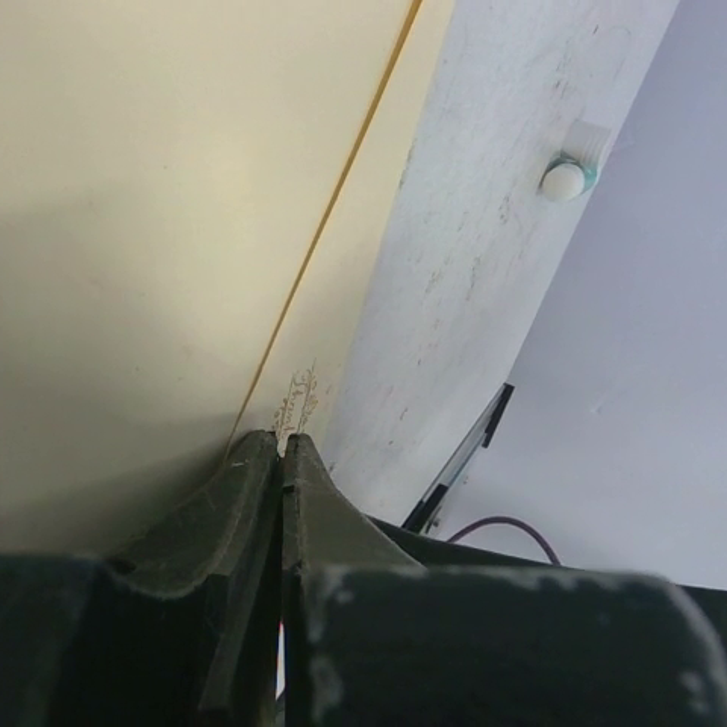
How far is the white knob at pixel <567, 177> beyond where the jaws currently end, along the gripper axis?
20.4cm
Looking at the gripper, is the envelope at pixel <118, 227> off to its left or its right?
Left
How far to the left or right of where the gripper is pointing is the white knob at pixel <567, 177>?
Right by 13.6cm
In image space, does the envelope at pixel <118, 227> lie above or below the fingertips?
Above
